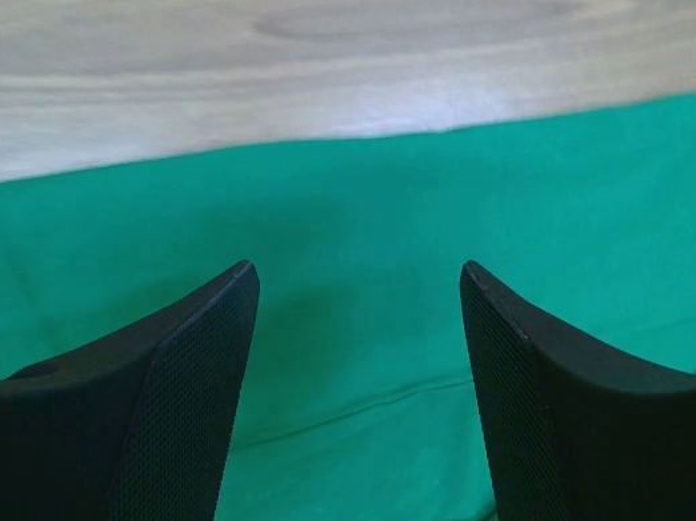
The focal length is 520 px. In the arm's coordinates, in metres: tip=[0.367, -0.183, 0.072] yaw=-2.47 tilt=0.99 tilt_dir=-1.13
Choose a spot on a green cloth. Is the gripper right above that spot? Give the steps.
Green cloth: pixel (646, 221)
Going straight down, the gripper lands at: (318, 267)
Offset right in the picture ≈ 0.156 m
Offset up in the picture ≈ 0.019 m
Picture right, in the arm's axes = (cos(yaw), sin(yaw)) = (cos(-2.47), sin(-2.47)) = (-0.783, -0.622)
Picture up, in the arm's axes = (-sin(yaw), cos(yaw)) = (0.622, -0.783)
Move = offset right · picture right + offset up · picture up = 0.156 · (-0.783, -0.622) + 0.019 · (0.622, -0.783) = (-0.110, -0.112) m
Target = tip + move = (0.367, -0.183) + (-0.110, -0.112) = (0.257, -0.295) m
Distance to move = √((-0.110)² + (-0.112)²) = 0.157 m
Lined up (within 0.02 m)? 0.157 ≥ 0.02, so no
